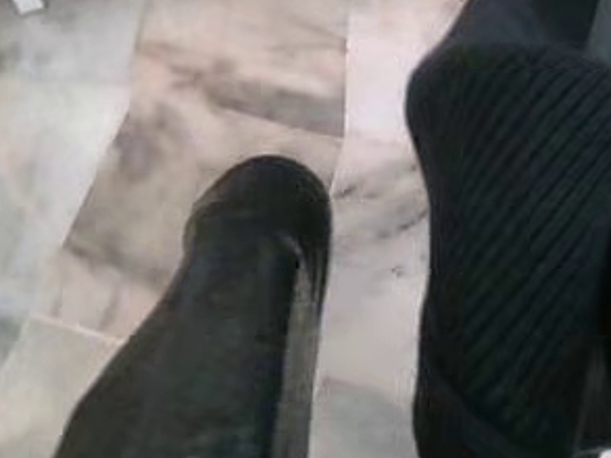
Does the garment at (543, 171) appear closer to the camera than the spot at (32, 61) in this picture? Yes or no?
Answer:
yes
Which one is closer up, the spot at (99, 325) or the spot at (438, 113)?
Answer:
spot at (438, 113)
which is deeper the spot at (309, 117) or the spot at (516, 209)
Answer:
spot at (309, 117)
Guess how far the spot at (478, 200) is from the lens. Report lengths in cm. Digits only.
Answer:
8.0
